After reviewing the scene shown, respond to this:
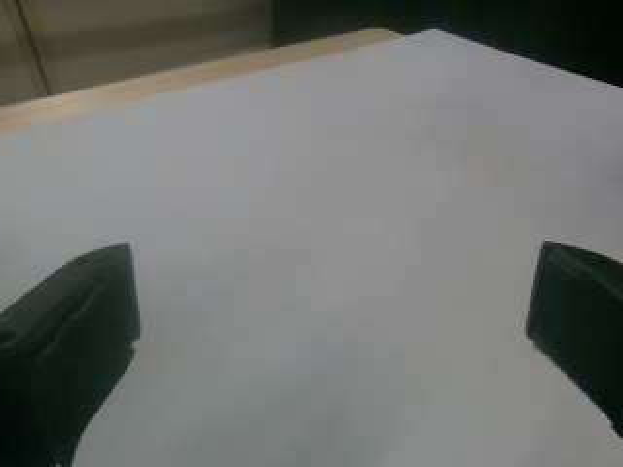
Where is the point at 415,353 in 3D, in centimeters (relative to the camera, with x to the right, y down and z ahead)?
(4.9, 5.7, 20.3)

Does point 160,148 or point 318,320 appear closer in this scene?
point 318,320

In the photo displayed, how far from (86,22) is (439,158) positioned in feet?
4.50

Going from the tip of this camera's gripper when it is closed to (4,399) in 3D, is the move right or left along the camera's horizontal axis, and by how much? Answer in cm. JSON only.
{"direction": "left", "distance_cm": 4.6}

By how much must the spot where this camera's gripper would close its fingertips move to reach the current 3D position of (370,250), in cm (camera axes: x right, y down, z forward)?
(3.2, 0.2, 14.0)

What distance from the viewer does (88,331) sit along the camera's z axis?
70 mm

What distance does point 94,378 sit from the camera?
72 mm

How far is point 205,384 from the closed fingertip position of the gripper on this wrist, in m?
0.10

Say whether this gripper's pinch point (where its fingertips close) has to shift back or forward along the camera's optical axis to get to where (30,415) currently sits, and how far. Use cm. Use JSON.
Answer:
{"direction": "back", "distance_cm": 5.6}

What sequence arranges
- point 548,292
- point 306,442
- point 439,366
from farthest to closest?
1. point 439,366
2. point 306,442
3. point 548,292

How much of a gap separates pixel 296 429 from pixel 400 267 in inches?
4.39

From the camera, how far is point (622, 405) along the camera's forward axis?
0.07 meters

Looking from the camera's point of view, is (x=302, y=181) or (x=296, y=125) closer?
(x=302, y=181)

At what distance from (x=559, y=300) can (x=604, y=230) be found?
25.2 cm

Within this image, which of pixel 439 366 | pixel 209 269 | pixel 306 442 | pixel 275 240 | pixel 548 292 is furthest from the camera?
pixel 275 240

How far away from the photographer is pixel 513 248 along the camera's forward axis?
26.7 centimetres

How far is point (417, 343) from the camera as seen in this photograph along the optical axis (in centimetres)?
20.7

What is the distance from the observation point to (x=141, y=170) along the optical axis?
11.62 inches

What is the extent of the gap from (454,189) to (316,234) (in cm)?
11.6

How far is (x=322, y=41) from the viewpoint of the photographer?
0.61 m

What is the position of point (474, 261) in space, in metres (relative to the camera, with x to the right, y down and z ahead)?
(0.096, 0.017, 0.255)

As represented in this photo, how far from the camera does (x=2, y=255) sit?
223 millimetres

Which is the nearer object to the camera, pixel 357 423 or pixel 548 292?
pixel 548 292

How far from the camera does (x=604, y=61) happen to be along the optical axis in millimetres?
788

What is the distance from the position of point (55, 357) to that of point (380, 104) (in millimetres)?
390

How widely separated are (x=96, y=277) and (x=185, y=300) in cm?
14.2

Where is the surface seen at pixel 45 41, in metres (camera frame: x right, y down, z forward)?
(-0.800, -0.578, 1.220)
